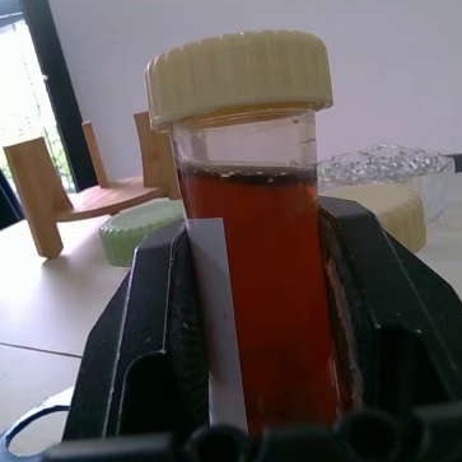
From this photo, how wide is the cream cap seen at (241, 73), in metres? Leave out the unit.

0.012

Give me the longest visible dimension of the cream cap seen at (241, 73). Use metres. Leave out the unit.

0.031

